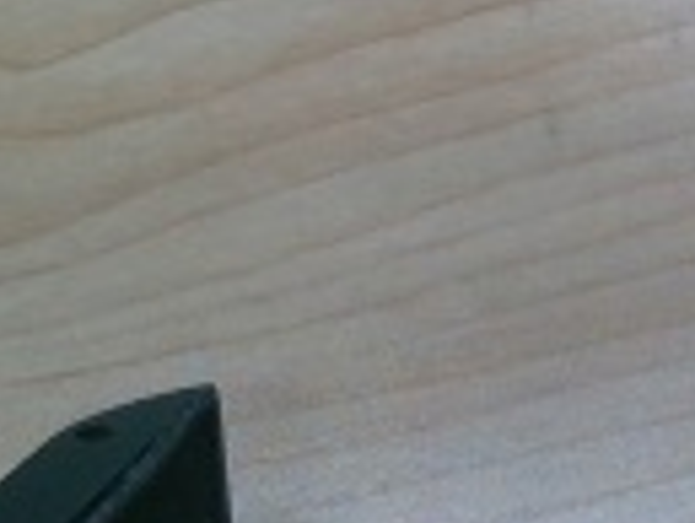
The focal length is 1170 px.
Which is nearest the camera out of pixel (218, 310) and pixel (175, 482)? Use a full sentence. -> Between pixel (218, 310) and pixel (175, 482), the one that comes first in depth is pixel (175, 482).
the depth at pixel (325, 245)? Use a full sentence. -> The distance from the camera to pixel (325, 245) is 124 millimetres.
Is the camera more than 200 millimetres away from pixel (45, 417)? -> Nope.
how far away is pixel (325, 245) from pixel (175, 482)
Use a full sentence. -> A straight line from pixel (175, 482) to pixel (325, 245) would be 46 millimetres long.
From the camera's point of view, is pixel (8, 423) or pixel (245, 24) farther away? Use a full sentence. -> When pixel (245, 24) and pixel (8, 423) are compared by camera distance, the farther is pixel (245, 24).
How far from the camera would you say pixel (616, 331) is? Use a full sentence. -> The range from the camera to pixel (616, 331) is 112 millimetres.
